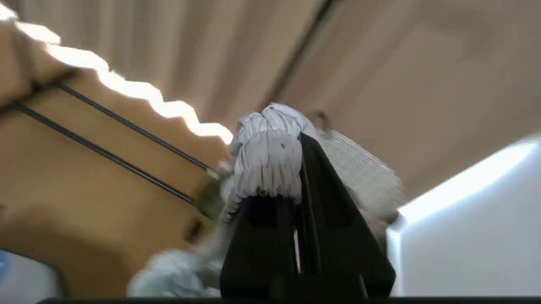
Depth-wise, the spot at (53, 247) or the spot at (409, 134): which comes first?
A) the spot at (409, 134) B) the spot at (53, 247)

B

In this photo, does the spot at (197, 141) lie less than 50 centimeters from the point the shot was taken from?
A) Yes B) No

B

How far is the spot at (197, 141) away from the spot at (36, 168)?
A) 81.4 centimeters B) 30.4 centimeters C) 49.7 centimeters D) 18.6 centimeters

C

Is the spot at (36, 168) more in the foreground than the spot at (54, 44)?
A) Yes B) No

A

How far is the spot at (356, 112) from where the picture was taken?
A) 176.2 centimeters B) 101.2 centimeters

B

